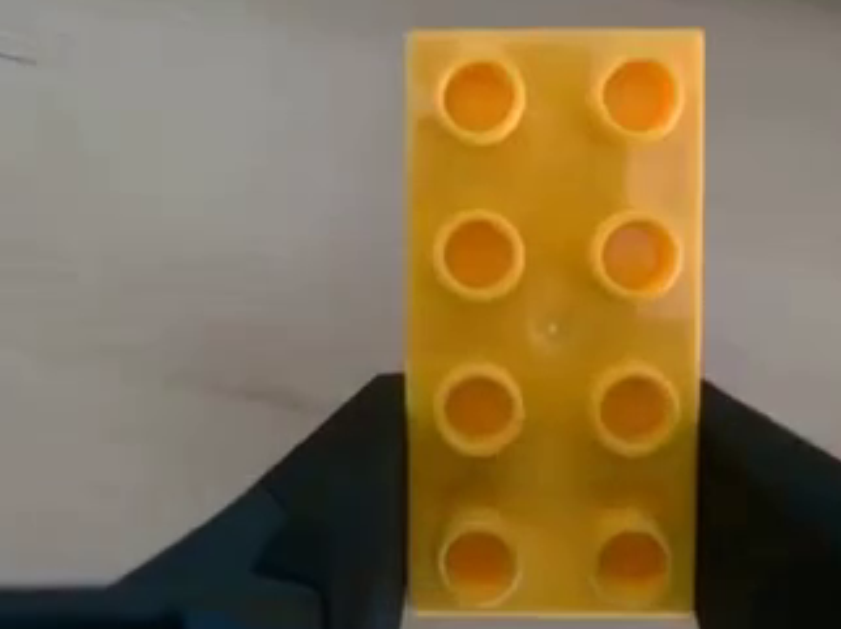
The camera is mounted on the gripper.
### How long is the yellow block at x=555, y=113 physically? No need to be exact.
0.06 m or so.

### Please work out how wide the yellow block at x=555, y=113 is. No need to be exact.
Close to 0.03 m.

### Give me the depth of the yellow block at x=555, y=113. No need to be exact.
It's roughly 0.09 m from the lens.

